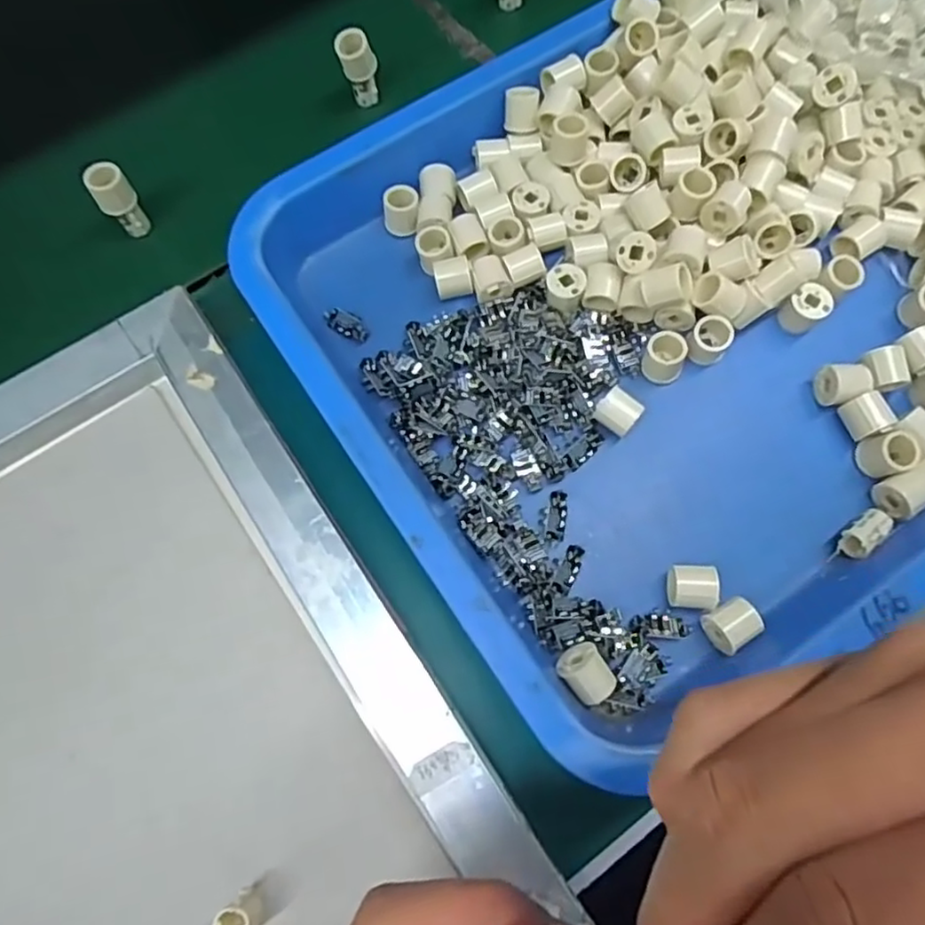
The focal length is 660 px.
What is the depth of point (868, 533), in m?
0.296
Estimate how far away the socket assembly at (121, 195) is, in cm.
36.1
